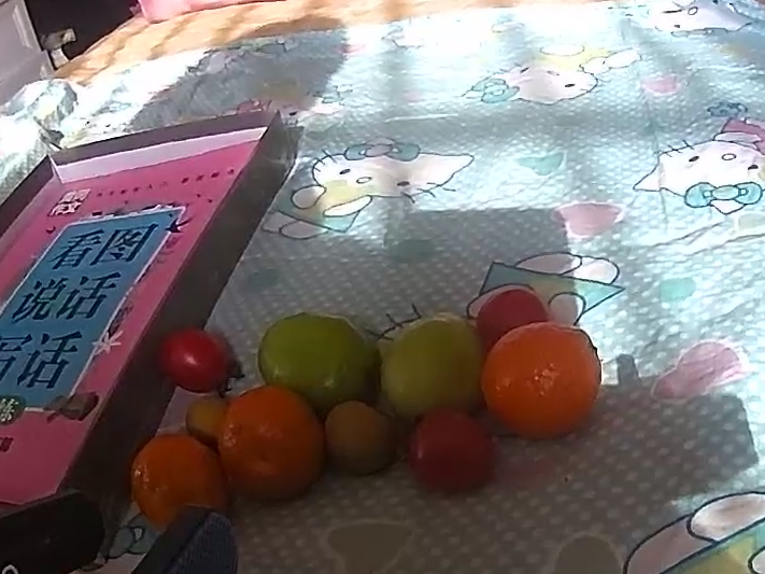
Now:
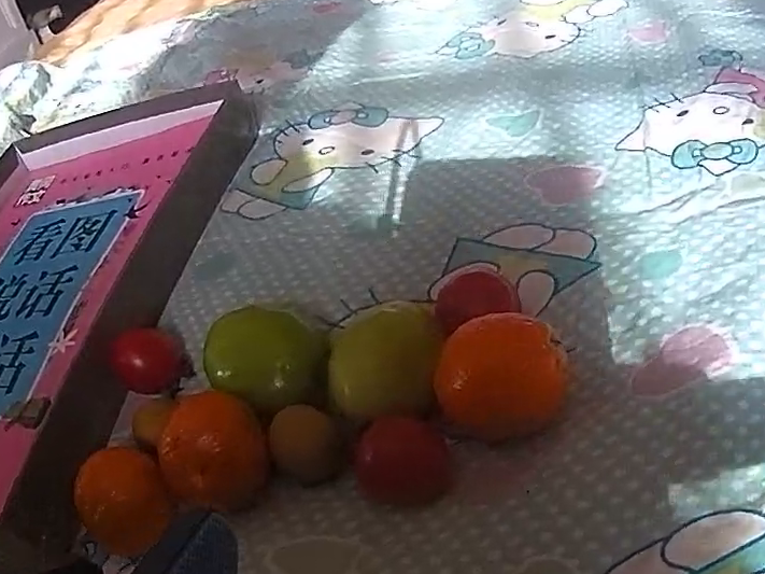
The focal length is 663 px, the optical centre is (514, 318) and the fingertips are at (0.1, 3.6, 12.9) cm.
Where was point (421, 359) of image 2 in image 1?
[467, 363]
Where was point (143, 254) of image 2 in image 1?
[191, 265]
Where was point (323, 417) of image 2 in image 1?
[376, 413]
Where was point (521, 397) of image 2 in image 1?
[561, 397]
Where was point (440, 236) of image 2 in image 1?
[476, 261]
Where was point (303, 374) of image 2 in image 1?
[356, 375]
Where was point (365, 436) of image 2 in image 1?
[417, 430]
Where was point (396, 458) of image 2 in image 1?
[448, 448]
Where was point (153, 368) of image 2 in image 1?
[204, 368]
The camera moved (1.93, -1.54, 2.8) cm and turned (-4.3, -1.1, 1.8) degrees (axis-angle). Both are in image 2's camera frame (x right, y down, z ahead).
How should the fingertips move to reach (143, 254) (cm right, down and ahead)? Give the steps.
Match in image 1: (191, 265)
Lens distortion: too large to triangulate
Depth by eye: about 27.3 cm
Right of the camera: about -17.3 cm
Down from the camera: about -3.0 cm
Offset = (right, down, depth) - fingertips = (-17.3, -3.0, 27.3) - (0.1, 3.6, 12.9) = (-17.4, -6.6, 14.4) cm
If I closed now, would that point be between the fingertips? no
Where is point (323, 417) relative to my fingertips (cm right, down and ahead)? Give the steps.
Match in image 1: (376, 413)
Lens distortion: too large to triangulate
Depth by eye: about 21.7 cm
Right of the camera: about -6.5 cm
Down from the camera: about 3.4 cm
Offset = (right, down, depth) - fingertips = (-6.5, 3.4, 21.7) - (0.1, 3.6, 12.9) = (-6.6, -0.2, 8.8) cm
If I closed now, would that point be between the fingertips? no
